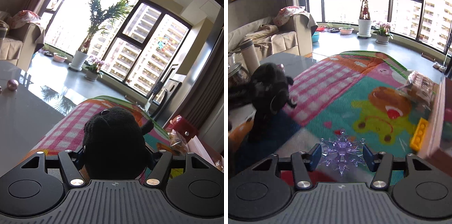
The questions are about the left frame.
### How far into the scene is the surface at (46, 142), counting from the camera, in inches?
approx. 7.5 in

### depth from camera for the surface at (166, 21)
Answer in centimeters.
approx. 227.2 cm

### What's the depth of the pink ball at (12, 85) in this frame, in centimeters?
approx. 37.5 cm

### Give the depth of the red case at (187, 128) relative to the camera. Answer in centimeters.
approx. 82.3 cm

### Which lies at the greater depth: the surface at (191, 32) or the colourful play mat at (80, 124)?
the surface at (191, 32)

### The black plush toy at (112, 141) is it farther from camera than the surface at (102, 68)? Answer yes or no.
no

